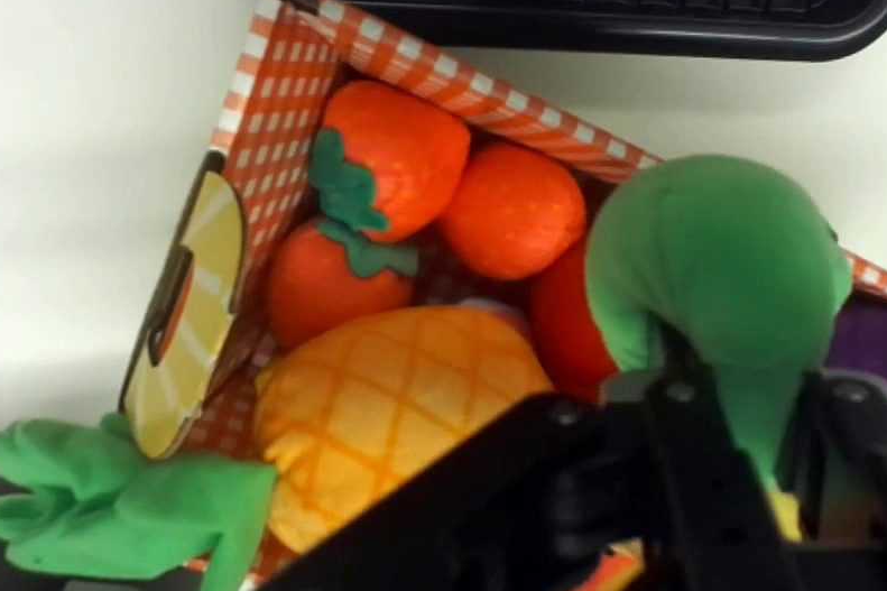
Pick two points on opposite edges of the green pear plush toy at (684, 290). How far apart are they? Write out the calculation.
Actual size ≈ 5.0 cm
Edges: (587, 250), (827, 349)
Apparent size = √((827 - 587)² + (349 - 250)²) = 260 px
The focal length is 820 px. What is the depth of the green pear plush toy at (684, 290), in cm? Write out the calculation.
Distance = focal length × actual size / apparent size = 820 × 5.0 / 260 = 15.8 cm
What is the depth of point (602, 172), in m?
0.279
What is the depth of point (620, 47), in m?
0.299
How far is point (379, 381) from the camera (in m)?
0.243
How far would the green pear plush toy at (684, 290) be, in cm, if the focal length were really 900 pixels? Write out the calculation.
Distance = focal length × actual size / apparent size = 900 × 5.0 / 260 = 17.3 cm
